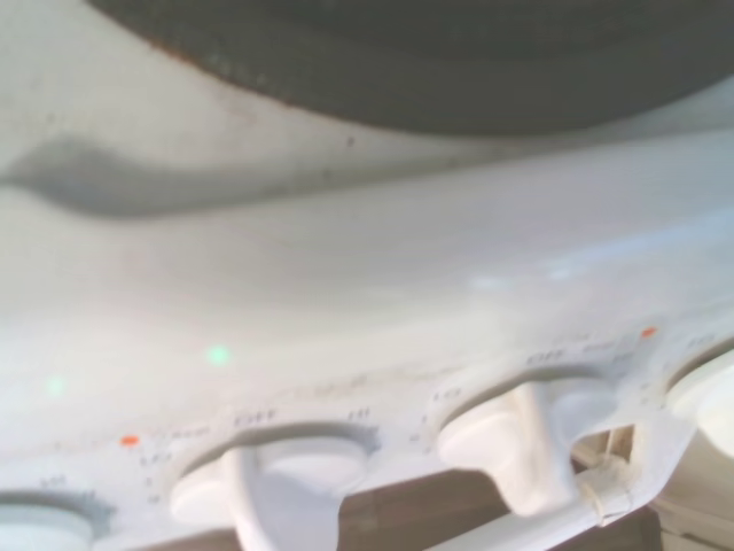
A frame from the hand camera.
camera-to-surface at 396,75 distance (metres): 0.14
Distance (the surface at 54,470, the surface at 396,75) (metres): 0.11
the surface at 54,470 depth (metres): 0.15
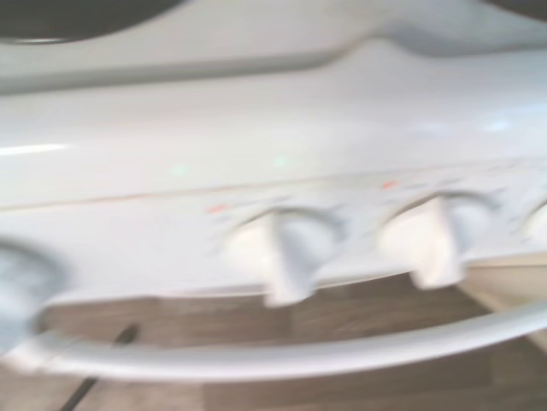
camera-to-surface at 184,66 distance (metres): 0.19
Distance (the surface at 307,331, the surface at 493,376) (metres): 0.42
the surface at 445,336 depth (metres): 0.32
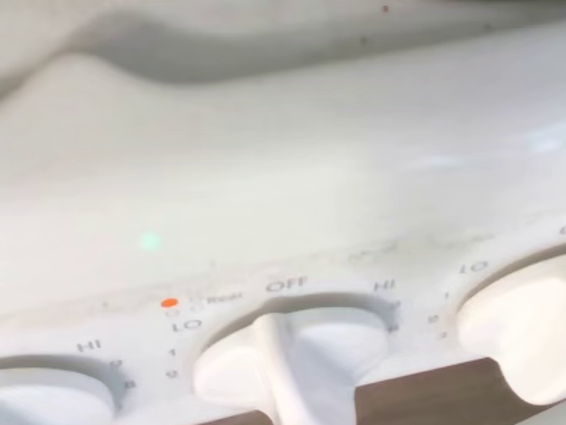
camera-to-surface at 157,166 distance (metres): 0.15
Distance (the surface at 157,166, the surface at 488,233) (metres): 0.08
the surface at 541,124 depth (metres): 0.17
